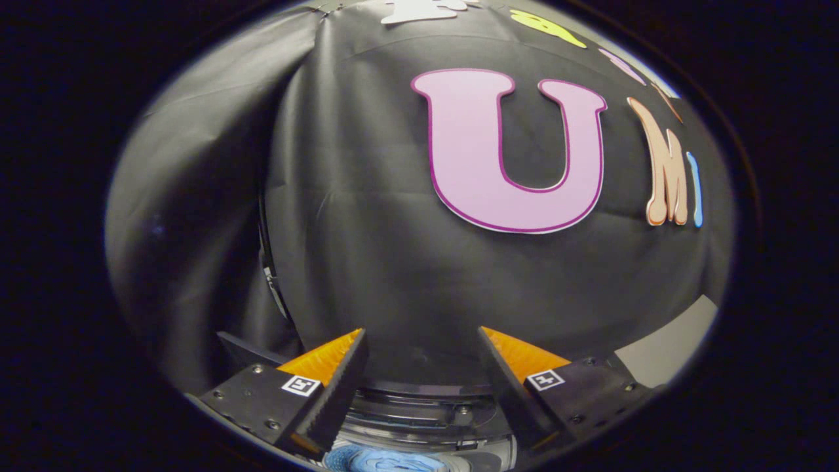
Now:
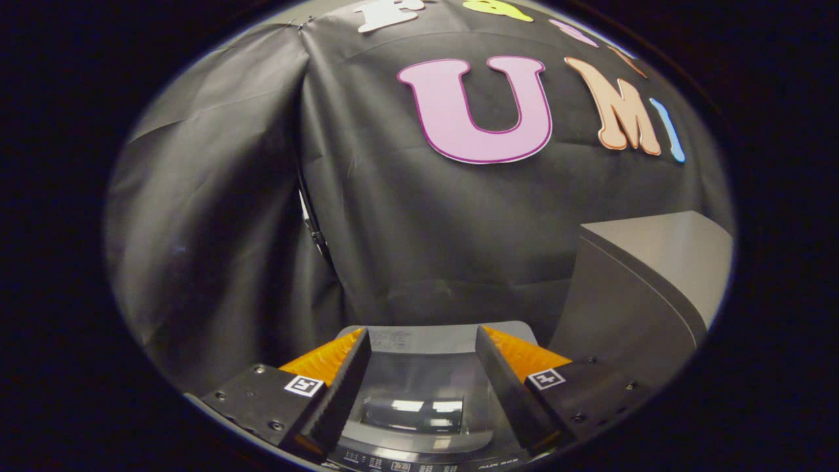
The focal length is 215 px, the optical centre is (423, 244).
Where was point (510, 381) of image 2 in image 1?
on the gripper
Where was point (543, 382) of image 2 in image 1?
on the gripper
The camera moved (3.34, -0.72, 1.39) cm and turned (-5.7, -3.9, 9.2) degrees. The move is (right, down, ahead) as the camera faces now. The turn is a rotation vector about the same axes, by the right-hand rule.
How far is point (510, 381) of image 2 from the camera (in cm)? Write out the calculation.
In image 1: it moves with the camera, so can't triangulate
Depth ≈ 7.5 cm
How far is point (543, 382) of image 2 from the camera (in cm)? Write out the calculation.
In image 1: it moves with the camera, so can't triangulate
Depth ≈ 6.2 cm
